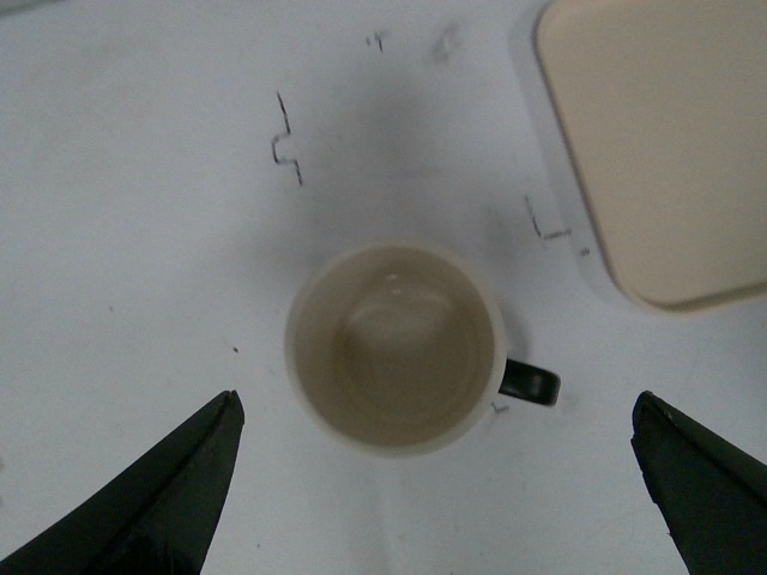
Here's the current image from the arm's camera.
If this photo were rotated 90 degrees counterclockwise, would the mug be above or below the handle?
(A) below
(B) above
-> A
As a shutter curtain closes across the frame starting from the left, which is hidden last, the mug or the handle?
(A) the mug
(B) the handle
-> B
